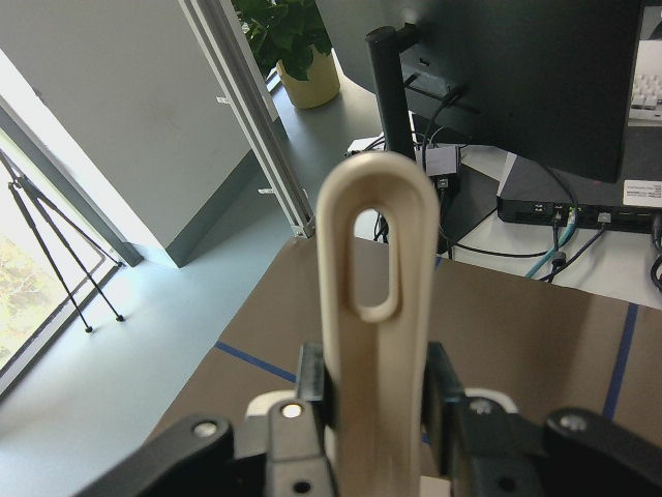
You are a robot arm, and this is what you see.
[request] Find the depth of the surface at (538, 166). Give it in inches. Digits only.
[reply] 29.4
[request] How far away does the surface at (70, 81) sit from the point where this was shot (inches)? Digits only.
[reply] 56.2
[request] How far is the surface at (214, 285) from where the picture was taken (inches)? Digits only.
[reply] 70.3
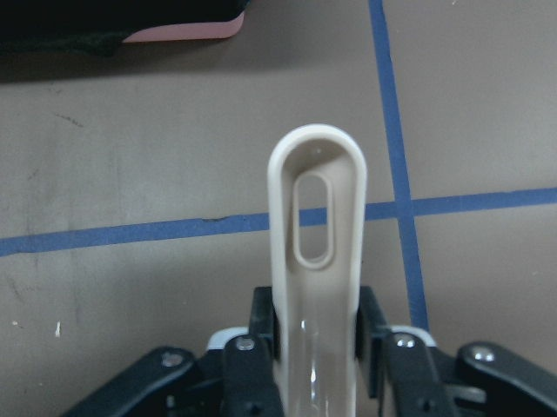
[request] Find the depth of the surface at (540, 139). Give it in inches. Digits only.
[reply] 9.8
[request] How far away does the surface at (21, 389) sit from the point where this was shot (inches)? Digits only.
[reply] 8.5
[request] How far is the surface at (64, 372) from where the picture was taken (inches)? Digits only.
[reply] 8.6
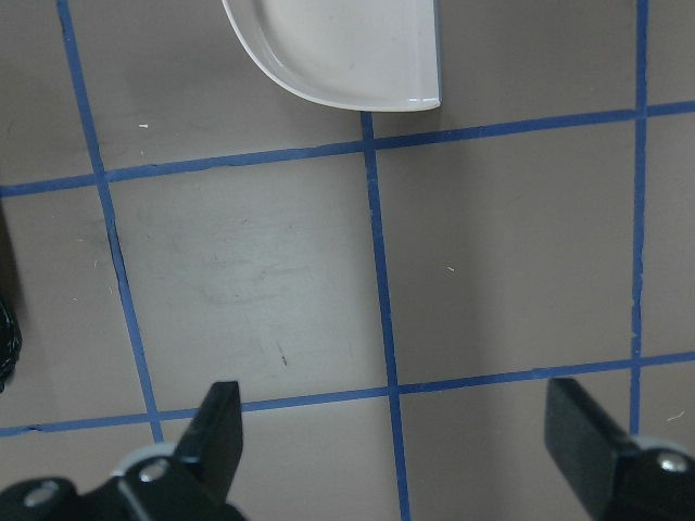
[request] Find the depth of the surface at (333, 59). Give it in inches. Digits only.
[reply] 16.9
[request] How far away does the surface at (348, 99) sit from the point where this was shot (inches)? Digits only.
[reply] 17.0
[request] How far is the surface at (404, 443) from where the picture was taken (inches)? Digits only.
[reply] 20.3
